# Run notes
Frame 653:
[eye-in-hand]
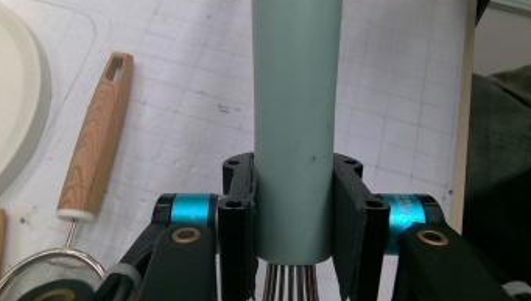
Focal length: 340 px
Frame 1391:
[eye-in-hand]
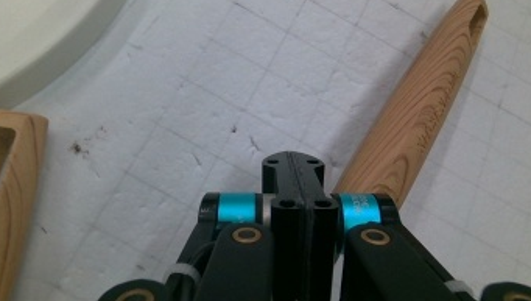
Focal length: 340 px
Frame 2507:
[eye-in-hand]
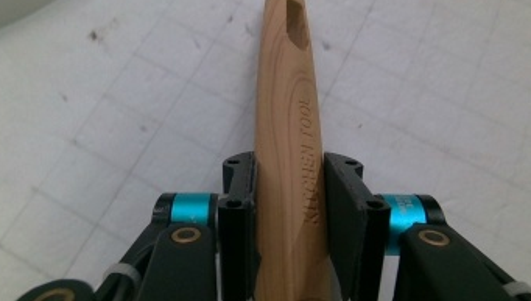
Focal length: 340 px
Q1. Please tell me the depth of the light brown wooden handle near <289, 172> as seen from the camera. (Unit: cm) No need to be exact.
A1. Close to 8 cm.

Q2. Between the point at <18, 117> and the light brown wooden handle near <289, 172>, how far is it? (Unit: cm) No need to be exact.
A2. That's roughly 10 cm.

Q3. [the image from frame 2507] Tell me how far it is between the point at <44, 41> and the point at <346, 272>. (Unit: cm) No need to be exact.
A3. 13 cm

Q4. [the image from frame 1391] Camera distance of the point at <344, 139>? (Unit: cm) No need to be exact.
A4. 13 cm or so.

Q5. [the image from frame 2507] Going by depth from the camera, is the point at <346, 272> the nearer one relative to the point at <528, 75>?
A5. yes

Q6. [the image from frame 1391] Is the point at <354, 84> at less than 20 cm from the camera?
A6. yes

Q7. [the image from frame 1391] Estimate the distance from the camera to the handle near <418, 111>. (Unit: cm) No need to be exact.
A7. Its depth is about 12 cm.

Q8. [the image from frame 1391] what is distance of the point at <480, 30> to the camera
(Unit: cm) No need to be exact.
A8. Roughly 14 cm from the viewpoint.

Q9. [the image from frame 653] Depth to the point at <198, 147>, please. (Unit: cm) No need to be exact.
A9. Close to 23 cm.

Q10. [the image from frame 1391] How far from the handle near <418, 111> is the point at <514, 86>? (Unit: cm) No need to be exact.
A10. I get 7 cm.

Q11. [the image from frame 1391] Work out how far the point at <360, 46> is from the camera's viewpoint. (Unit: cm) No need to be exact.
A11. Roughly 14 cm from the viewpoint.

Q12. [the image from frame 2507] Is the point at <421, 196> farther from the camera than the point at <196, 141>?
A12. no

